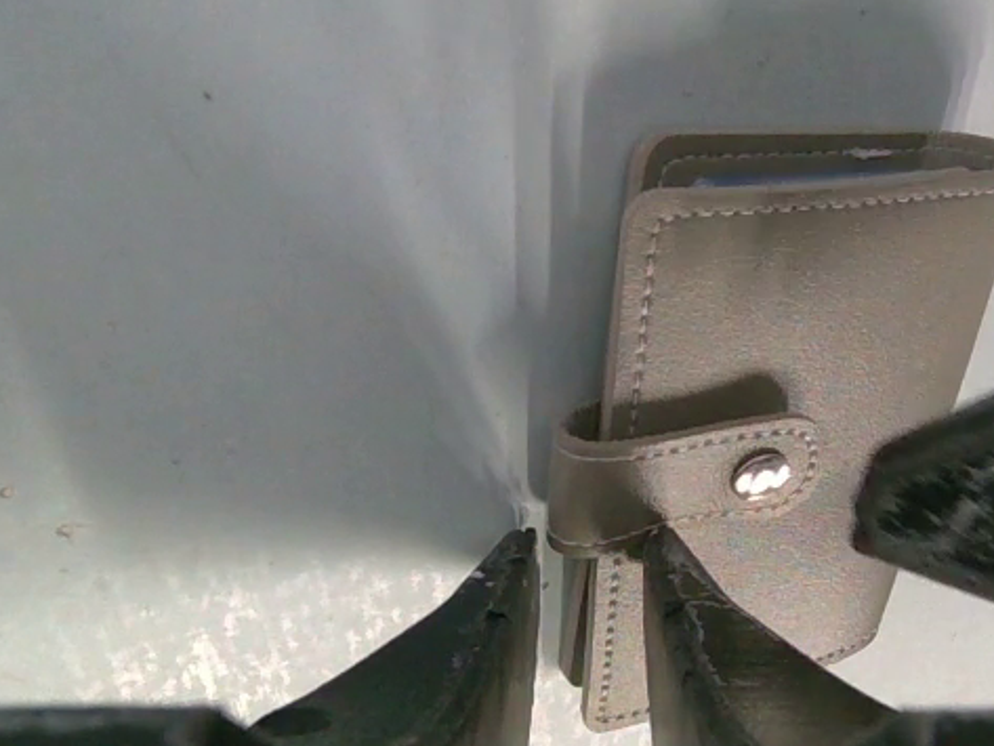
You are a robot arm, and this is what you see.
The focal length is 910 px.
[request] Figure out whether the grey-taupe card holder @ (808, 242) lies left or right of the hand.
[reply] Right
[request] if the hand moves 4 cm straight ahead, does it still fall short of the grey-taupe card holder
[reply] No
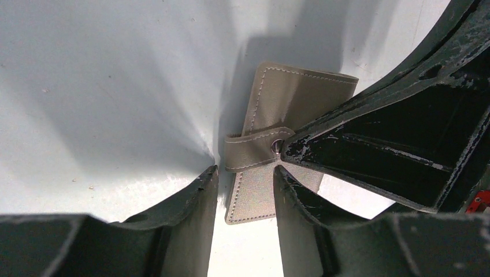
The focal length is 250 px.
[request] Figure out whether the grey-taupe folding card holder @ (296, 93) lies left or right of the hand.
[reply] Right
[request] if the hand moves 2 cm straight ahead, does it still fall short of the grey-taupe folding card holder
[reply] Yes
